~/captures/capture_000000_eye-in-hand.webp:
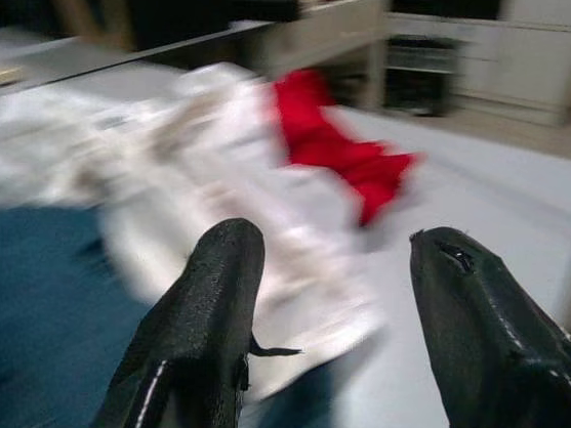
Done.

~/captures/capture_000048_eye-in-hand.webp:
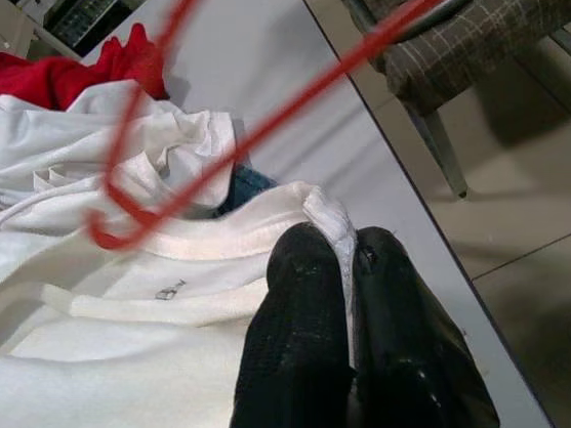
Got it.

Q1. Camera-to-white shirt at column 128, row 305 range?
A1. 6.5 in.

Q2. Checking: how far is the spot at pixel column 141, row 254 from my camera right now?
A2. 7.8 in.

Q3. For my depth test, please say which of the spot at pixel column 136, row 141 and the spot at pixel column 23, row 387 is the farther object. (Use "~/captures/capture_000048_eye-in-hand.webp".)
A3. The spot at pixel column 136, row 141.

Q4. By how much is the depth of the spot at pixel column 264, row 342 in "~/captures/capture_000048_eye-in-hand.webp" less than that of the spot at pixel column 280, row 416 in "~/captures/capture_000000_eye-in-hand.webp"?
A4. 4.8 in.

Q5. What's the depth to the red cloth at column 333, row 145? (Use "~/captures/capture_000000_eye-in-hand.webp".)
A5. 12.2 in.

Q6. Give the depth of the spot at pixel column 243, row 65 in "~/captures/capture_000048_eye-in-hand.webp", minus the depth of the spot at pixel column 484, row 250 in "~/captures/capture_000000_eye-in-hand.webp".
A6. 8.3 in.

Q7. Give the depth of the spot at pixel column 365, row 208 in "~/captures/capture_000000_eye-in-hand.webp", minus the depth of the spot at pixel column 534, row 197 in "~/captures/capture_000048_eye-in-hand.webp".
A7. -22.6 in.

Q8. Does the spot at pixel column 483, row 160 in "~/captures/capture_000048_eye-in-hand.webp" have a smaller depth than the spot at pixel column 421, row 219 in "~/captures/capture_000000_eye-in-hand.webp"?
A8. No.

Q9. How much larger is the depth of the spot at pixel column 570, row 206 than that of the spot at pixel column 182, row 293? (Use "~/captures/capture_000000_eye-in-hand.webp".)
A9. 9.8 in.

